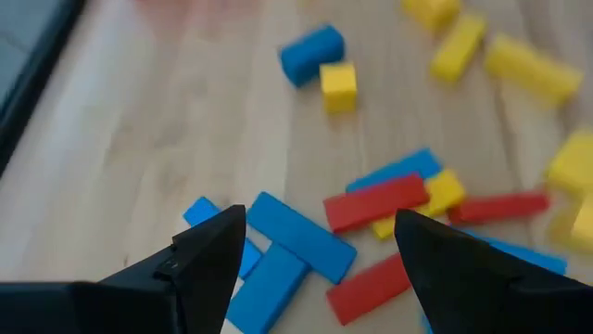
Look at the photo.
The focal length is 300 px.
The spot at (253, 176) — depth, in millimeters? In camera coordinates, the spot at (253, 176) has a depth of 274 mm.
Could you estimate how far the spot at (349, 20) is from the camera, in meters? The camera is separated from the spot at (349, 20) by 0.338 m.
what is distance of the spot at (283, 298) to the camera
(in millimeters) Seen from the camera, the spot at (283, 298) lies at a depth of 209 mm.
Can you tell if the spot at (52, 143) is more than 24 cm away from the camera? yes
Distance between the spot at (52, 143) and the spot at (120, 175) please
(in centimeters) The direct distance between the spot at (52, 143) and the spot at (120, 175) works out to 10.1 cm.
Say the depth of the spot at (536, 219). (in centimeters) Seen from the camera, the spot at (536, 219) lies at a depth of 22.8 cm.
